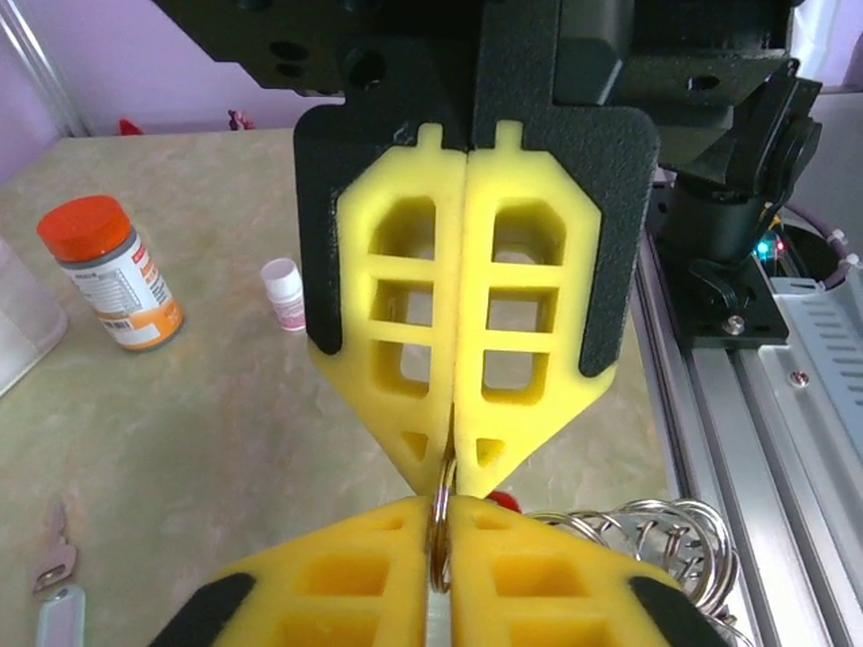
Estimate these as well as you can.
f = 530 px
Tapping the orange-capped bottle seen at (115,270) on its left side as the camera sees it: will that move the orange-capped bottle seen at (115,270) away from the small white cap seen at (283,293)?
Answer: no
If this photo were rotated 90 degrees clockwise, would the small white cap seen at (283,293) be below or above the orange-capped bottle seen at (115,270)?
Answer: below
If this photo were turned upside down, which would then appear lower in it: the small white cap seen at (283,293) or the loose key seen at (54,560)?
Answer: the small white cap
